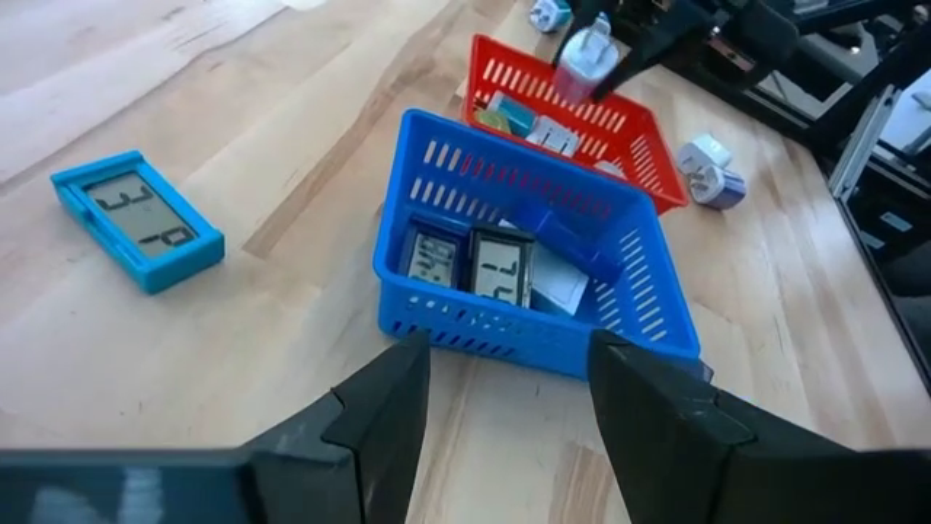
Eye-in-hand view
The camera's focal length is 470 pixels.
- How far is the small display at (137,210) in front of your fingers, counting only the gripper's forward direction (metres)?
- Approximately 0.098 metres
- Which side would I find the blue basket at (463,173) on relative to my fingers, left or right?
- Left
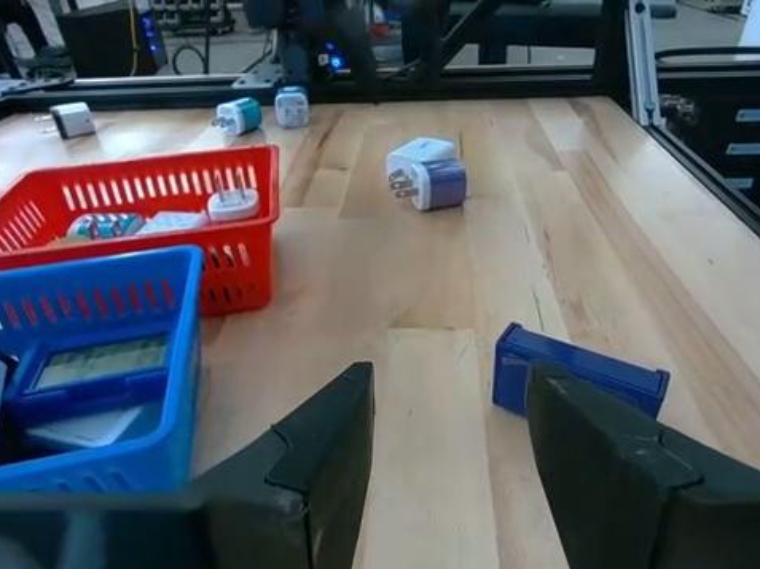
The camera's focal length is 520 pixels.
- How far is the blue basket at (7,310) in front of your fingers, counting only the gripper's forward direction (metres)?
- Approximately 0.104 metres
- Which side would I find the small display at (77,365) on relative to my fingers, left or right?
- Left
